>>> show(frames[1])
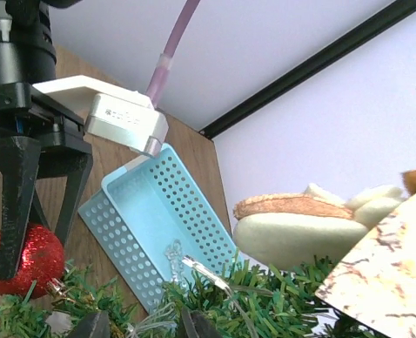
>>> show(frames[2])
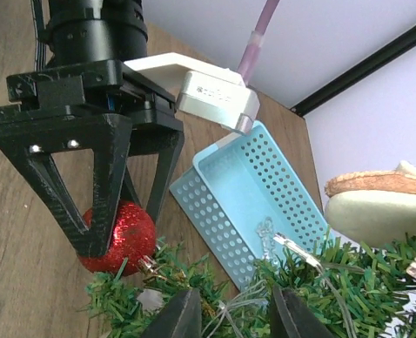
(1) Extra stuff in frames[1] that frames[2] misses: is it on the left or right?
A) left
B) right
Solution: B)
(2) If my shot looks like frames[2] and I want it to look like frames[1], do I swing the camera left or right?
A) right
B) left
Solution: A)
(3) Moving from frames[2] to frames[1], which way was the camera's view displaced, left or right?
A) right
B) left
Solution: A)
